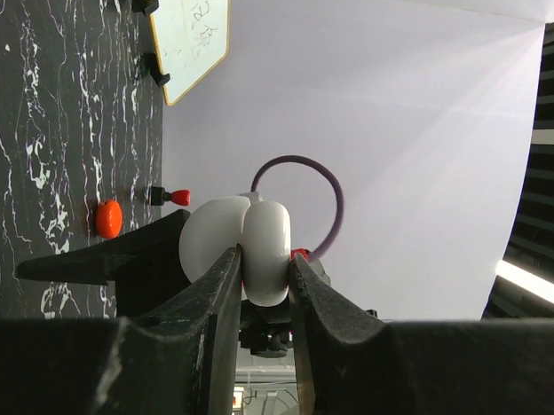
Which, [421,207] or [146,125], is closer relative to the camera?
[146,125]

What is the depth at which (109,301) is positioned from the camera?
48.0cm

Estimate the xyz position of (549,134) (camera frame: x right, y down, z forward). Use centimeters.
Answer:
(185.9, -50.0, 239.9)

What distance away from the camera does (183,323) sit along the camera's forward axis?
0.069m

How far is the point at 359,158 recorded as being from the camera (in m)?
0.893

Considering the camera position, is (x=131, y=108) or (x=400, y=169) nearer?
(x=131, y=108)

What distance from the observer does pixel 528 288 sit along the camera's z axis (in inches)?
93.78

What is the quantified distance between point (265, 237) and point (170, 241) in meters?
0.148

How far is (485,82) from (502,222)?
380 mm

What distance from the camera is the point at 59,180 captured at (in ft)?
1.059

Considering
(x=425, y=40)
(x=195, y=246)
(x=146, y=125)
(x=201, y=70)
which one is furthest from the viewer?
(x=425, y=40)

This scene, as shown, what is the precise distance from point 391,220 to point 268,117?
42.2 cm

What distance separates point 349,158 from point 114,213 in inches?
24.34

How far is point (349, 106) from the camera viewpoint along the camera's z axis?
86.9 centimetres

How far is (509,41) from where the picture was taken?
0.884 m

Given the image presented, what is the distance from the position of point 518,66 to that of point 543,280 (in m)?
2.023

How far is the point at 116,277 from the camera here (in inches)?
11.04

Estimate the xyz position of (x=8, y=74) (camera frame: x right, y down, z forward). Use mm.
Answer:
(-190, -95, 240)

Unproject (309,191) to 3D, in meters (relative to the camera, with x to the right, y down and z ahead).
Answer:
(0.083, -0.040, 0.899)

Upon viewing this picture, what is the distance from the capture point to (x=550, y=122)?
239.7 cm

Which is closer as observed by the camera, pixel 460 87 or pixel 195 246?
pixel 195 246

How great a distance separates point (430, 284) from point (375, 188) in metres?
0.327

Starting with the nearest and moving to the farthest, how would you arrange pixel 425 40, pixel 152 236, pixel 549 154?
1. pixel 152 236
2. pixel 425 40
3. pixel 549 154
